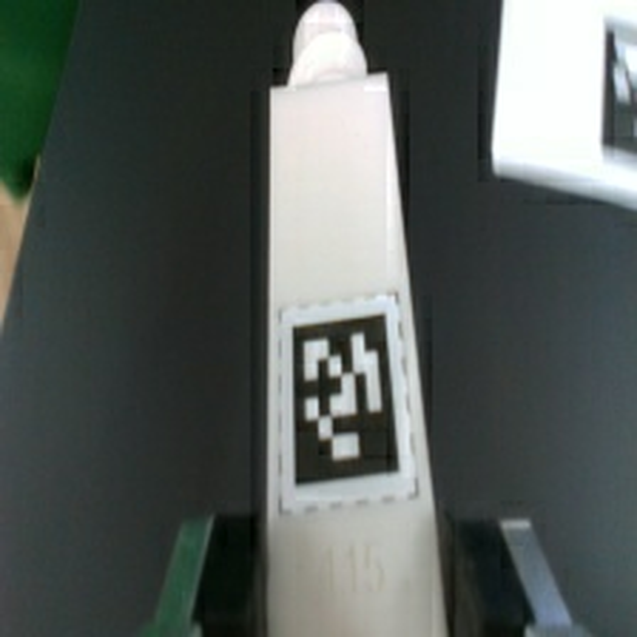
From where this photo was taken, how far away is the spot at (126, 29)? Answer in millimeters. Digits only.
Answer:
261
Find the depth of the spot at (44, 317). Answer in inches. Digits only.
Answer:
9.3
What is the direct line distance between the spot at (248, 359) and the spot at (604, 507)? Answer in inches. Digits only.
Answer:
6.8
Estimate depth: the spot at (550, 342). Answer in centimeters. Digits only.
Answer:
22.2
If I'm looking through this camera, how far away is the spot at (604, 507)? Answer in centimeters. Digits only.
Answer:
21.0
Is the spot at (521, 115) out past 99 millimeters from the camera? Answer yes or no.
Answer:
yes
